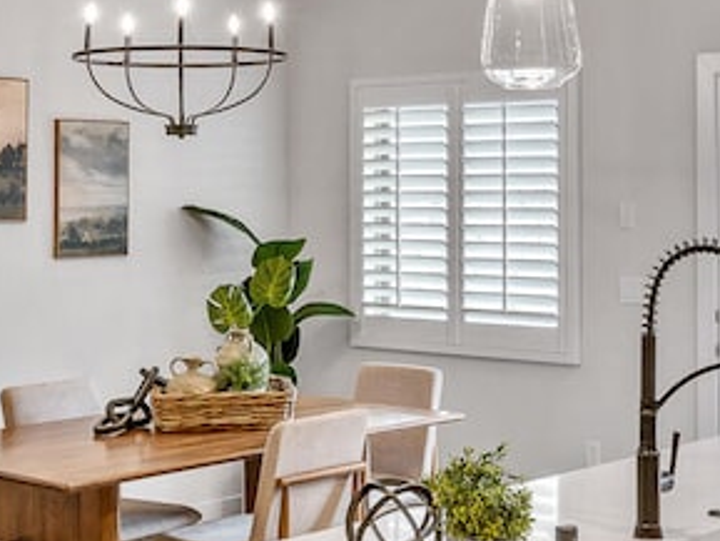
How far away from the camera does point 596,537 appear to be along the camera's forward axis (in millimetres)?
2555

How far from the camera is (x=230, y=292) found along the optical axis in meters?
4.59

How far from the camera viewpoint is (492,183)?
6.43 metres

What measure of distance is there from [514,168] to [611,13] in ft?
2.57

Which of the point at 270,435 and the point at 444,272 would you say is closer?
the point at 270,435

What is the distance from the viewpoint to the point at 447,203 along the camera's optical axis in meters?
6.59

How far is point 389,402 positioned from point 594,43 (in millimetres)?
1810

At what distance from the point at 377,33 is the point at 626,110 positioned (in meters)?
1.37

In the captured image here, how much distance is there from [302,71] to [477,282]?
4.72ft

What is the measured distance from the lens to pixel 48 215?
6114 millimetres

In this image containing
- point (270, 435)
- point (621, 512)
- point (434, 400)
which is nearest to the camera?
point (621, 512)

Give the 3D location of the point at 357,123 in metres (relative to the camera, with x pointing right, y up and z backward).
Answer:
(-0.01, 0.69, -6.91)

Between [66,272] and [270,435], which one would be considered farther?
[66,272]

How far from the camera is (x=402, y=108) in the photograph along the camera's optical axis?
6751 mm

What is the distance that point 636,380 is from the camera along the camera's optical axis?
5990 millimetres

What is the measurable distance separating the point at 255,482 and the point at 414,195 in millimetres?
1990

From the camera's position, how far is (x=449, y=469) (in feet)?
7.31

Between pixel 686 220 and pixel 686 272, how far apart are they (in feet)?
0.68

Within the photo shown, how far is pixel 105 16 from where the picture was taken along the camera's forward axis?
626cm

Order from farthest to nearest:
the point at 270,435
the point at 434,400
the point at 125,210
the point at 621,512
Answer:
the point at 125,210
the point at 434,400
the point at 270,435
the point at 621,512

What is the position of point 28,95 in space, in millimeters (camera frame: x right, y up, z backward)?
(-1346, 709, -6000)

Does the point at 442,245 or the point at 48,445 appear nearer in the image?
the point at 48,445

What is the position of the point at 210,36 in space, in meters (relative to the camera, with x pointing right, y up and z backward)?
(-0.68, 1.07, -6.72)
